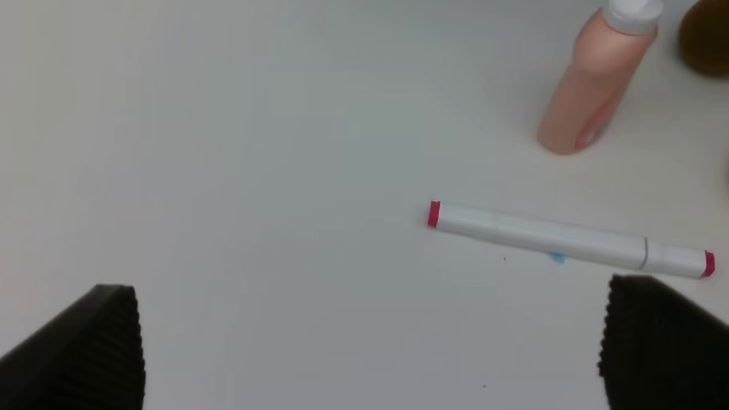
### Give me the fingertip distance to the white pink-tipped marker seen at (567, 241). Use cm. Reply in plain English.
Around 31.8 cm, I'd say.

